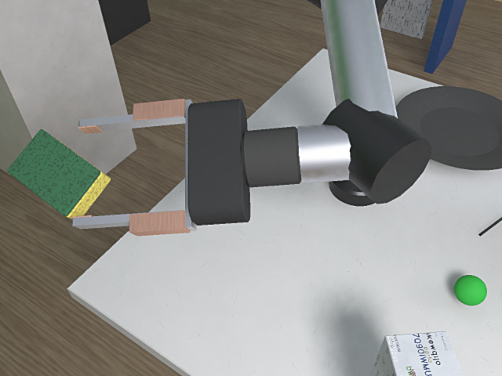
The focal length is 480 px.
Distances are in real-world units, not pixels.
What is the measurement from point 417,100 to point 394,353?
0.669m

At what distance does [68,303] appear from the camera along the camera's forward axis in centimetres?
151.2

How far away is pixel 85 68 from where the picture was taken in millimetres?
1607

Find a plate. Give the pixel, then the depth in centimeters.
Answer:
(456, 125), 95.0 centimeters

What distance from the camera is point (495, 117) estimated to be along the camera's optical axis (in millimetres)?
959

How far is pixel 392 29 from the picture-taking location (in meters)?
2.625

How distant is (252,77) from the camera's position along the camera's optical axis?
2360 mm

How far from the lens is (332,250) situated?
2.472 ft

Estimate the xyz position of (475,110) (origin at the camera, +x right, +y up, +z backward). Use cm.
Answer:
(46.0, 16.0, -98.0)

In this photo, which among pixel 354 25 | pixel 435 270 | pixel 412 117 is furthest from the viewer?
pixel 412 117

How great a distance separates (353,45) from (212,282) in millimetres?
406

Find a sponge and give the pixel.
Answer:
(58,175)

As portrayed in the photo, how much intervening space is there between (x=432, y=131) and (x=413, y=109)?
0.067 m

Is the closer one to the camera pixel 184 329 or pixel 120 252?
pixel 184 329

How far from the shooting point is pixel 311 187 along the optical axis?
33.38 inches

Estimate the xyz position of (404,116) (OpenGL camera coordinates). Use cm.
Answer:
(30.7, 14.4, -95.8)

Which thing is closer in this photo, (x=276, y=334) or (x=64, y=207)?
(x=64, y=207)

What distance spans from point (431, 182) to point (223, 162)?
0.524m

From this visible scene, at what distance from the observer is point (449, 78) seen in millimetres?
2314
